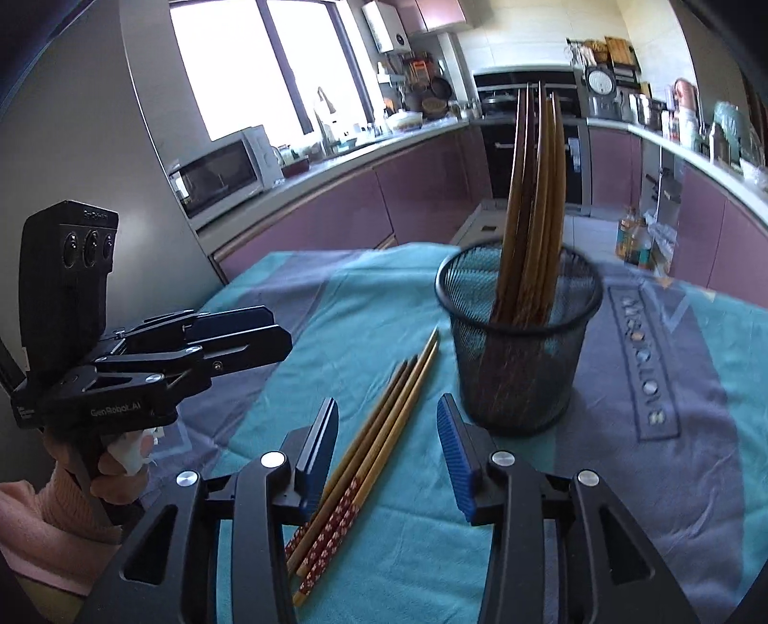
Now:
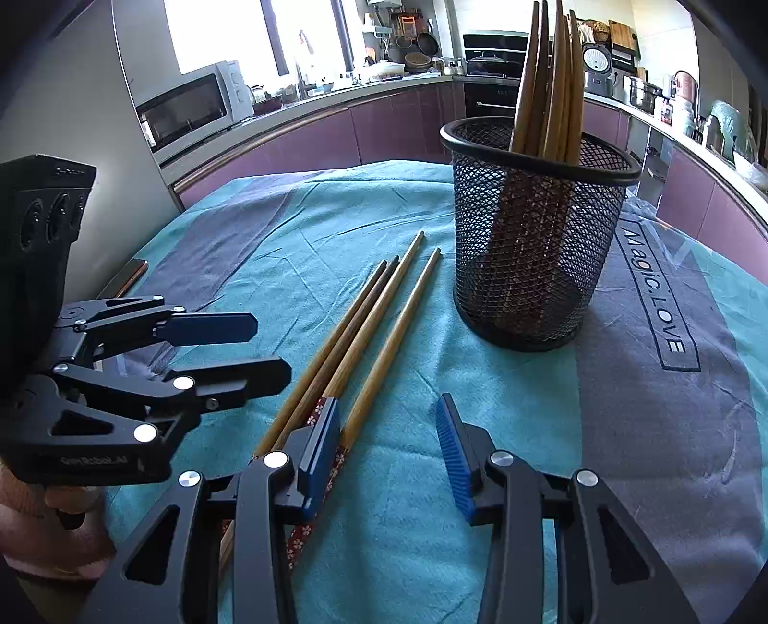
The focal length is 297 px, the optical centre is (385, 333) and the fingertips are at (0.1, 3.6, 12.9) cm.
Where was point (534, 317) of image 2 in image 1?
[522, 406]
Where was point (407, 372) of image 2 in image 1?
[419, 455]
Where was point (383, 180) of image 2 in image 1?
[405, 270]
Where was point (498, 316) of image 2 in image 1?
[491, 407]
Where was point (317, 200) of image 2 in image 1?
[348, 291]
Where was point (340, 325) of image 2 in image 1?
[369, 418]
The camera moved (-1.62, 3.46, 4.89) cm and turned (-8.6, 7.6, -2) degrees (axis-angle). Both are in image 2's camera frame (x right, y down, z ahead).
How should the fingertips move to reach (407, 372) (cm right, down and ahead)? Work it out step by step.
Same point in image 1: (419, 455)
Lens distortion: too large to triangulate
Depth: about 14.6 cm
Right of the camera = (x - centre x) * depth / focal length = (407 - 385) * 14.6 / 297 = 1.1 cm
Down from the camera = (y - centre y) * depth / focal length = (372 - 333) * 14.6 / 297 = 1.9 cm
From the fingertips = (right, down, depth) - fingertips = (1.1, 1.9, 14.6) - (0.1, 3.6, 12.9) = (1.0, -1.7, 1.7) cm
Would the fingertips close on that exact spot? no
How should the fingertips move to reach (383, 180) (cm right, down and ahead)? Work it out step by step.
Same point in image 1: (405, 270)
Lens distortion: too large to triangulate
Depth: about 27.9 cm
Right of the camera: about -0.3 cm
Down from the camera: about -15.9 cm
From the fingertips = (right, down, depth) - fingertips = (-0.3, -15.9, 27.9) - (0.1, 3.6, 12.9) = (-0.4, -19.5, 15.0) cm
Would the fingertips close on that exact spot? no
